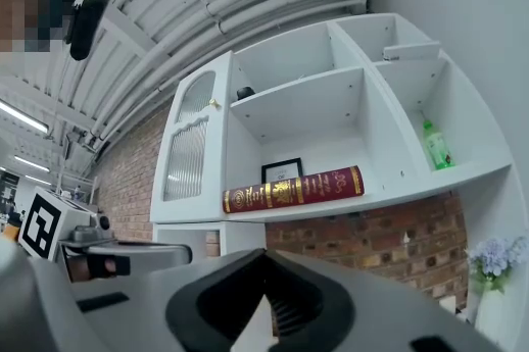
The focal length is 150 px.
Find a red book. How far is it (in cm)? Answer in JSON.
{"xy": [342, 184], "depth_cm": 24.1}
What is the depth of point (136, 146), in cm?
145.1
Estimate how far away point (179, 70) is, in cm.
111.2
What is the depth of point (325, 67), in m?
0.588
